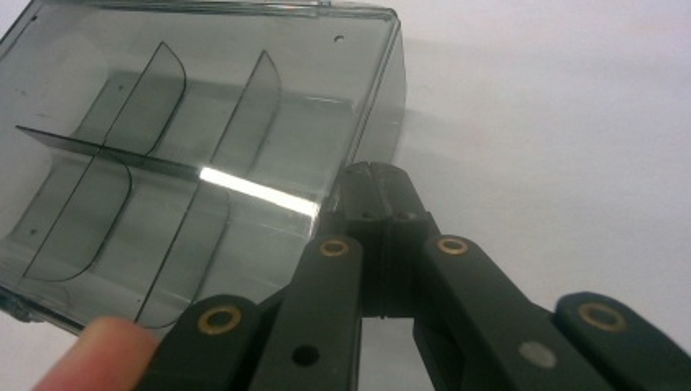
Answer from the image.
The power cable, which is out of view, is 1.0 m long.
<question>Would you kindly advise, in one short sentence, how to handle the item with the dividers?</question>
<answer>Please grip it gently by its outer walls, as the clear plastic could crack or scratch.</answer>
<question>What distance is the point at (x=623, y=49) from the camera at?</question>
<answer>The camera is separated from the point at (x=623, y=49) by 14.1 cm.</answer>
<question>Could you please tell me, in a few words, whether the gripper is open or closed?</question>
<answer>It is closed.</answer>
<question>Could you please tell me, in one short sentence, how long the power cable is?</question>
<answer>The power cable is 1.0 m long.</answer>
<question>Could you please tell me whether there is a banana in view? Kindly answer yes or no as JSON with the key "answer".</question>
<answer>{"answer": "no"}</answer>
<question>what depth is the box seen at (x=163, y=163) at</question>
<answer>The distance from the camera to the box seen at (x=163, y=163) is 16.1 cm.</answer>
